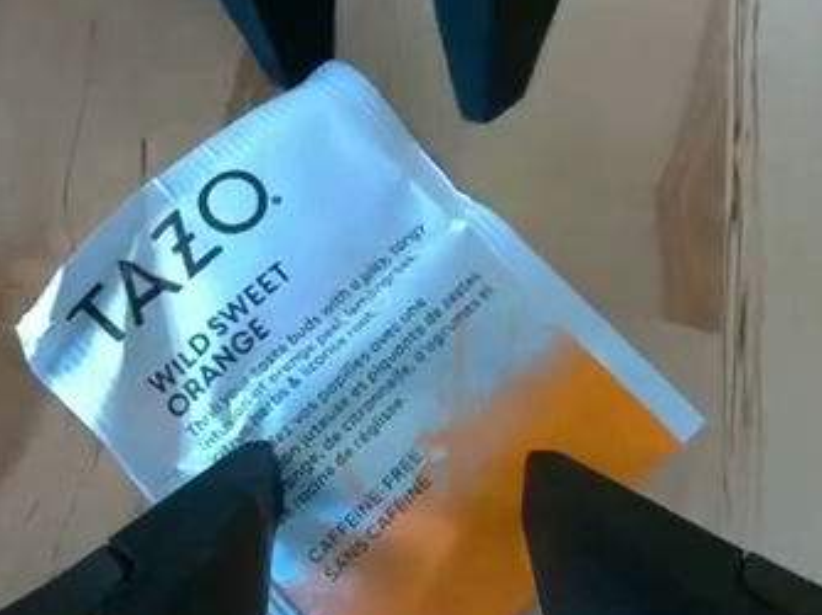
**Question:** Homework: given the wrist camera view, must the robot's hand move up or down to point directly at the yellow-orange packet?
**Answer:** up

**Question:** The yellow-orange packet, left or right of the fingertips, and how much? A rough figure will do. Don't use digits.
**Answer:** fifteen millimetres to the left

